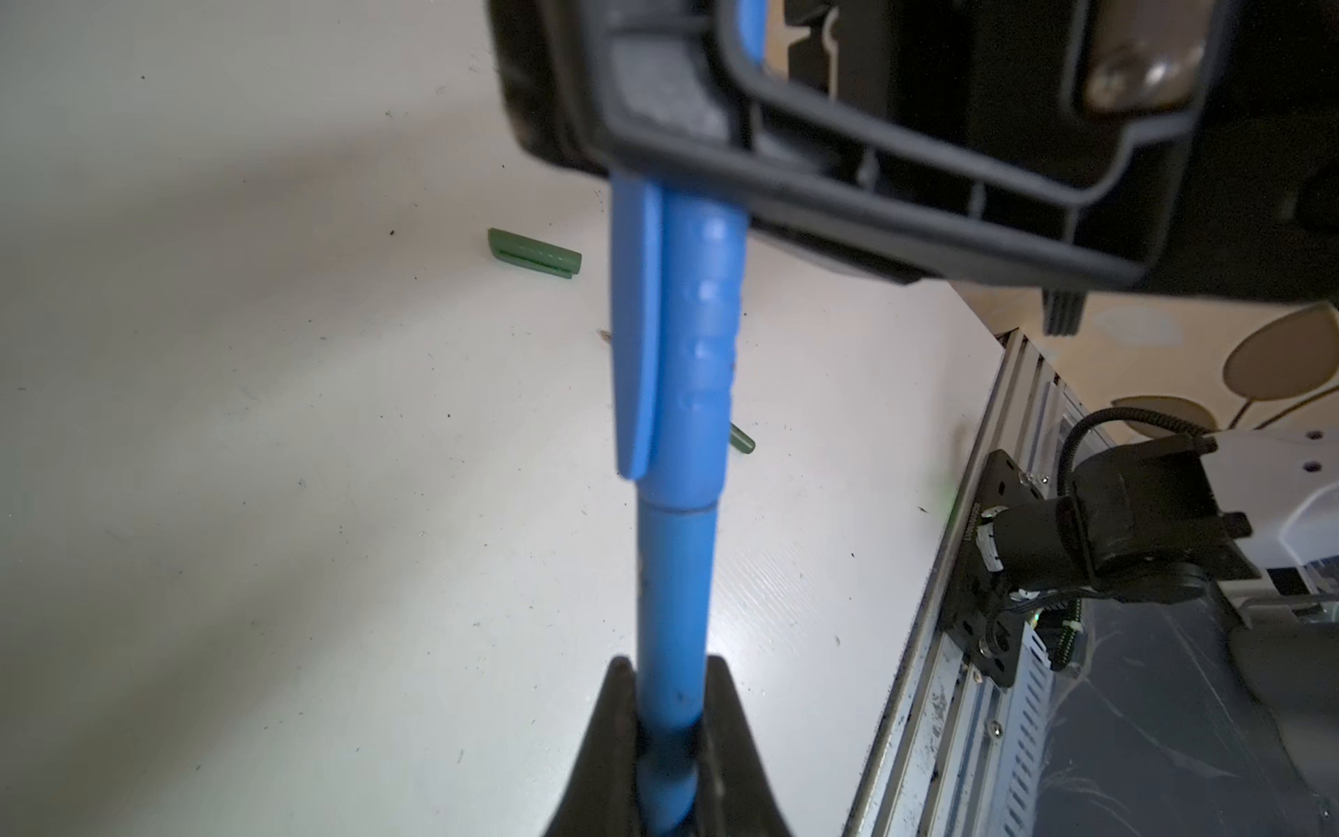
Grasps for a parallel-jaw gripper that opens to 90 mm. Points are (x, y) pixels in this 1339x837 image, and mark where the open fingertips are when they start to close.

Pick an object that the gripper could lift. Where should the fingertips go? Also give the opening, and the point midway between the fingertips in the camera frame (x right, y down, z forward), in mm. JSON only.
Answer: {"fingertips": [[519, 292], [539, 225]], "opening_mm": 54, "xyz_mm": [-90, -96, 301]}

